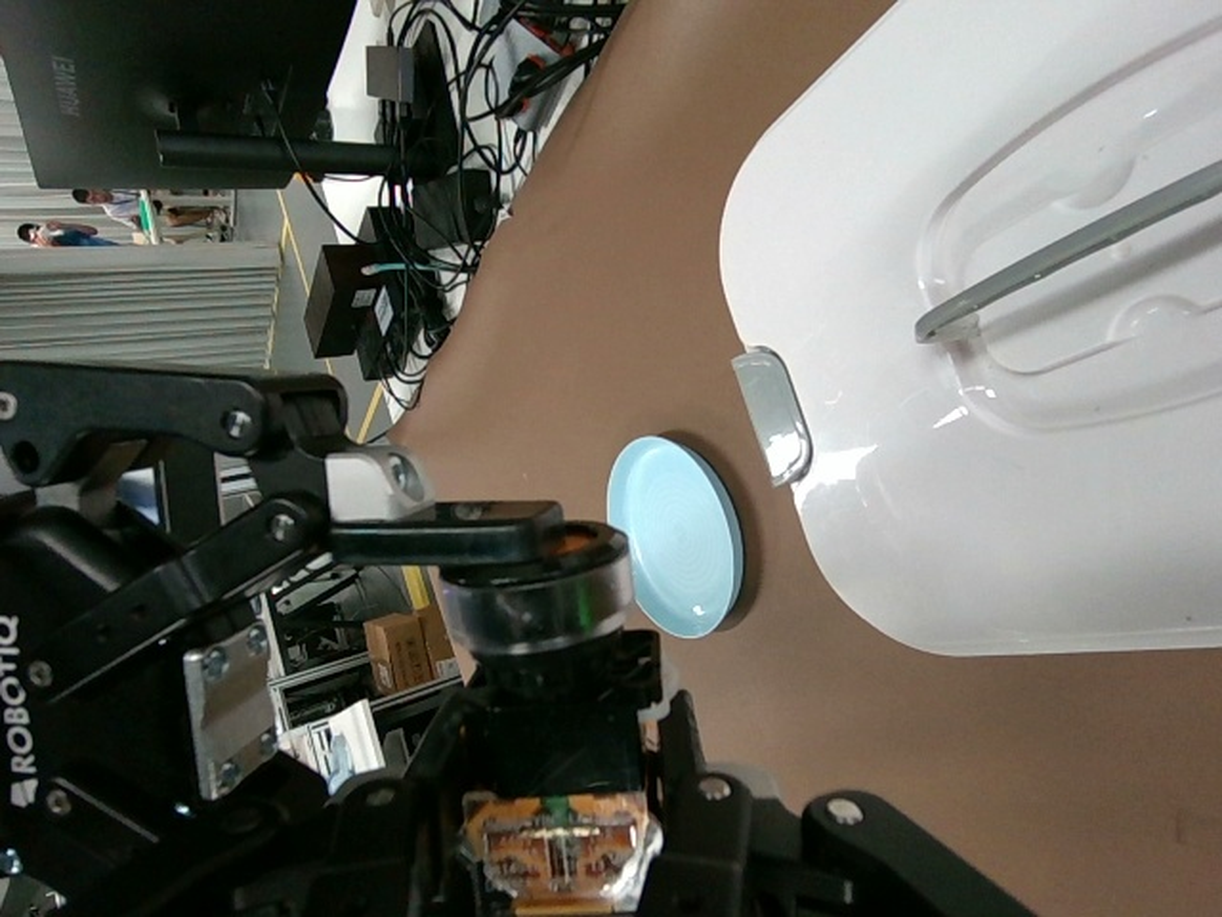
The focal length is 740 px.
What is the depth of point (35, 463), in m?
0.154
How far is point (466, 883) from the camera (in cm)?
13.3
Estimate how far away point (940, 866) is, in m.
0.095
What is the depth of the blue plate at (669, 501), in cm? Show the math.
Physical size ≈ 17.9 cm
Edges: (643, 437), (712, 630)
Size in pixels = √((712 - 643)² + (630 - 437)²) = 205 px
Depth = focal length × physical size / size in pixels = 740 × 17.9 / 205 = 64.6 cm
